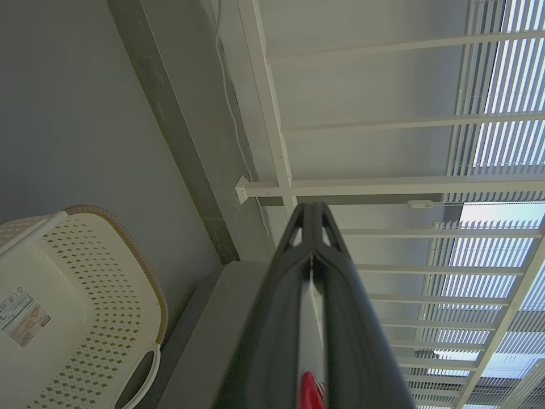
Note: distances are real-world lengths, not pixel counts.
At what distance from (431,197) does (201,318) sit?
34.10 inches

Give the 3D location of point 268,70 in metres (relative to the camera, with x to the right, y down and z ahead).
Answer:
(-0.010, -0.341, 0.691)

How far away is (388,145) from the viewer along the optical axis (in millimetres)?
983

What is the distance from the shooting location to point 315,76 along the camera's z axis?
2.964 feet

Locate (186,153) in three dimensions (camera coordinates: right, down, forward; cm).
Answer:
(-22.0, -13.2, 73.3)

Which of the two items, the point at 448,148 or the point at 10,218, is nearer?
the point at 10,218

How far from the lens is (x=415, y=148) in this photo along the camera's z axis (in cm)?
96.2

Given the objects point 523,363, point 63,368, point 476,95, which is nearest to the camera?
point 63,368

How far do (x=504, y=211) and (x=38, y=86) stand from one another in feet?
4.234

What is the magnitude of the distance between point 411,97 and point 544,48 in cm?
36.0

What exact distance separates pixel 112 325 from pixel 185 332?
0.614ft

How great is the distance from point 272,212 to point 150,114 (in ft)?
2.218

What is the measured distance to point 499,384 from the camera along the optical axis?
1.593 meters

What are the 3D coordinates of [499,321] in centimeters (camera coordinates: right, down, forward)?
(98.7, 51.3, 109.5)

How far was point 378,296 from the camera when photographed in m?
1.201

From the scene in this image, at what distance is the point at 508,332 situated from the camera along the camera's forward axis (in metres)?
1.299

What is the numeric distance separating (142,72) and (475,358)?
1898 millimetres

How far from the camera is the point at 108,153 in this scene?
0.572 m

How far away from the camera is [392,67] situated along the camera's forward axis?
2.694ft

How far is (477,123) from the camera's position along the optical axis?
0.775m

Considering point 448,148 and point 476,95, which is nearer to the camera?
point 476,95

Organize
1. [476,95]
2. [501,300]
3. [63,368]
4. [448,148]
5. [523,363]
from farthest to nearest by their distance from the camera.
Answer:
[523,363], [501,300], [448,148], [476,95], [63,368]

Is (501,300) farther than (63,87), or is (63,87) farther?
(501,300)
